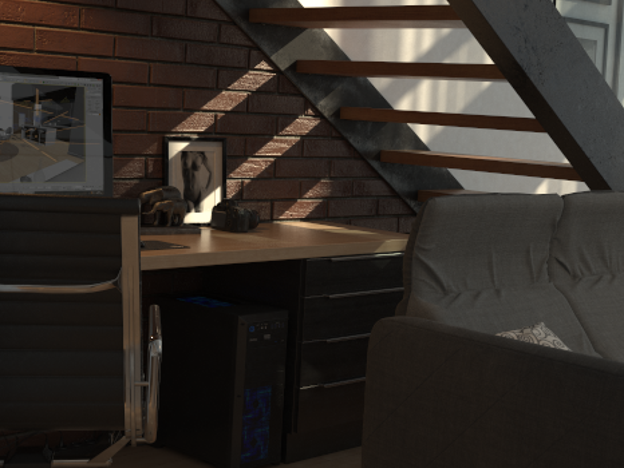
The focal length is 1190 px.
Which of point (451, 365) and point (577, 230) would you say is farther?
point (577, 230)

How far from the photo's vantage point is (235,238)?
13.4 feet

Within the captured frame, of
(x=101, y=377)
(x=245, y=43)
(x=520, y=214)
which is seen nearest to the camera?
(x=101, y=377)

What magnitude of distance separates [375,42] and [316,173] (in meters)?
0.63

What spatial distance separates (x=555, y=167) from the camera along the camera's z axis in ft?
14.3

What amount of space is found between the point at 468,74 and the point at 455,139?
4.48 feet

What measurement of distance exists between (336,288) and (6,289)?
1.61 metres

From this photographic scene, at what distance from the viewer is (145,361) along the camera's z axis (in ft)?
14.2

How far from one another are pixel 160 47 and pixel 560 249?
1573 millimetres

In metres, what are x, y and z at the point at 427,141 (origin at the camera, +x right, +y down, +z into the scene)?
(0.51, -0.41, 5.24)

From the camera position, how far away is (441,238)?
10.9 feet

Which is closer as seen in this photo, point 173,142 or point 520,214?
point 520,214

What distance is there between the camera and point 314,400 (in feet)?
13.4

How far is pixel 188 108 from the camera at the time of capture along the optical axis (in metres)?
4.34

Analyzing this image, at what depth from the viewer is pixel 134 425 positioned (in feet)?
9.21

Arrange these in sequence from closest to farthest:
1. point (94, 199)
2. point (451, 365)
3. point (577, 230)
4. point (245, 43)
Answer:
point (94, 199) → point (451, 365) → point (577, 230) → point (245, 43)

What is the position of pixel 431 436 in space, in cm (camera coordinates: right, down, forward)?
(31, 53, 311)

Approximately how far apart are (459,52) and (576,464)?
2.88 metres

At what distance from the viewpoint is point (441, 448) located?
122 inches

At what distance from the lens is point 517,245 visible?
3.61 meters

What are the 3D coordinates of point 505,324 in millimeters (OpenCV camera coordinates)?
(559, 261, 3420)

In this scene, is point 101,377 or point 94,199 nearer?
point 94,199

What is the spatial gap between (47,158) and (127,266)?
1.15 m
